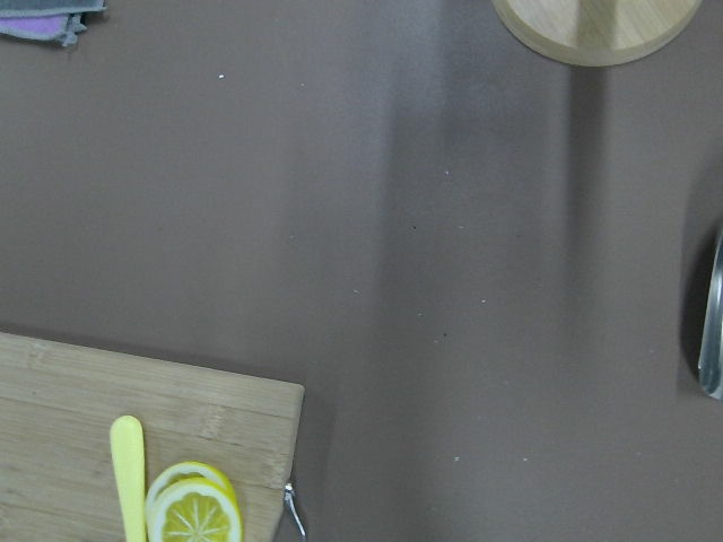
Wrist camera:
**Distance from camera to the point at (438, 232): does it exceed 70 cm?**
no

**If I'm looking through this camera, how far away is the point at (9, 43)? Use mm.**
415 mm

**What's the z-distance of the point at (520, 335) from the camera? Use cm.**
34.5 cm

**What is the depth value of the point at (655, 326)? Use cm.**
33.6 cm

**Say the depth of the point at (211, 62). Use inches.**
15.5 in

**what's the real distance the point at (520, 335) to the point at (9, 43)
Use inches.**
17.8 in

